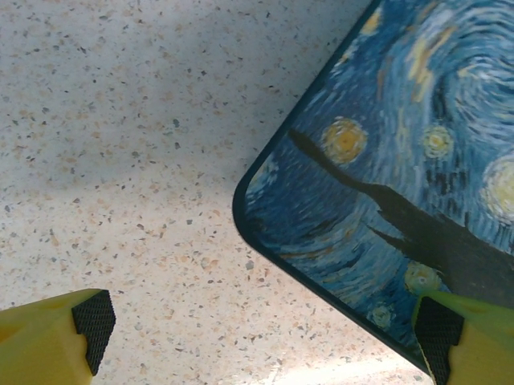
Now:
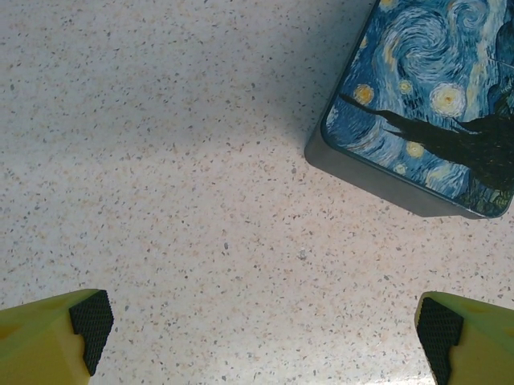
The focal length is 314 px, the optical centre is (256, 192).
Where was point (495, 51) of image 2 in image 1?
out of view
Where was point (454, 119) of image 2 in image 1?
out of view
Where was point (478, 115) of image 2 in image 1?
out of view
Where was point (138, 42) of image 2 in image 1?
out of view
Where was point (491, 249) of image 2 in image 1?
out of view
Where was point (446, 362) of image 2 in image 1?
on the gripper
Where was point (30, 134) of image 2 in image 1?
out of view
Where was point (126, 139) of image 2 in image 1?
out of view
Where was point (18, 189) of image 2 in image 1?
out of view
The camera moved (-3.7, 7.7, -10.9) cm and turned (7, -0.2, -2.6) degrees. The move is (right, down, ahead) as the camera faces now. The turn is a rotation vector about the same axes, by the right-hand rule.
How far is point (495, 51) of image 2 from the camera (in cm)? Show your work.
Same point in image 1: out of view, so can't triangulate
Depth ≈ 20.2 cm
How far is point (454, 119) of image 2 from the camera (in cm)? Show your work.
Same point in image 1: out of view, so can't triangulate
Depth ≈ 19.8 cm
